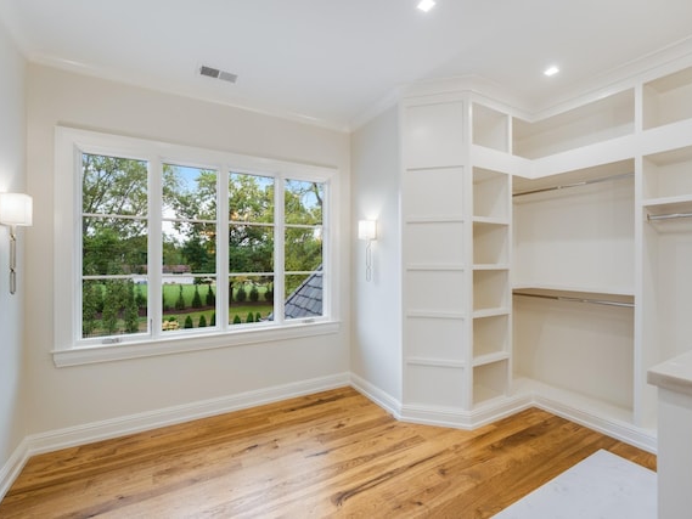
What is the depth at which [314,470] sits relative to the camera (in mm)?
2170

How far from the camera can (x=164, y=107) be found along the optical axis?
8.95ft

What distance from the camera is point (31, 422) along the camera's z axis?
2261 mm

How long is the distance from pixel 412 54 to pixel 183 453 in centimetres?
337

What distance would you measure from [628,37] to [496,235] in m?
1.59

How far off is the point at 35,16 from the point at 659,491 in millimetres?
3698

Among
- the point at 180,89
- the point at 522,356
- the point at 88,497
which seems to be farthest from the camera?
the point at 522,356

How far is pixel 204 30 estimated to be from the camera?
2.14 meters

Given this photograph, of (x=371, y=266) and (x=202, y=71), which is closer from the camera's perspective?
(x=202, y=71)

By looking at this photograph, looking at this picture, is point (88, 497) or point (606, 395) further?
point (606, 395)

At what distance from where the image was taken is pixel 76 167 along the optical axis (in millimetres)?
2447

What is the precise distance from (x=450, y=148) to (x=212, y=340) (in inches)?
105

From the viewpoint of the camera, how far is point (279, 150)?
10.6 feet

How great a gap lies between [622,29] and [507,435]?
2963 millimetres

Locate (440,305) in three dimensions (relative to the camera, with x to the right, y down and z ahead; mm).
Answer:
(807, 396, 2834)

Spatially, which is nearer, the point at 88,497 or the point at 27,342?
the point at 88,497

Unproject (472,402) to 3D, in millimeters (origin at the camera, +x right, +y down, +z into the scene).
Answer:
(1075, 1227, 2835)

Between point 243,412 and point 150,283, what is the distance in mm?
1420

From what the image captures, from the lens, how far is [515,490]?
2.02 metres

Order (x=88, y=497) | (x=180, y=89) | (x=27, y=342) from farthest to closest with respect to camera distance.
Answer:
(x=180, y=89)
(x=27, y=342)
(x=88, y=497)

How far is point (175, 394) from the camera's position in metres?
2.76

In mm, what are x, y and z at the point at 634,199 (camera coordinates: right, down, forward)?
(2323, -482, 2722)

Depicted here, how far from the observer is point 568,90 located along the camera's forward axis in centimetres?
289
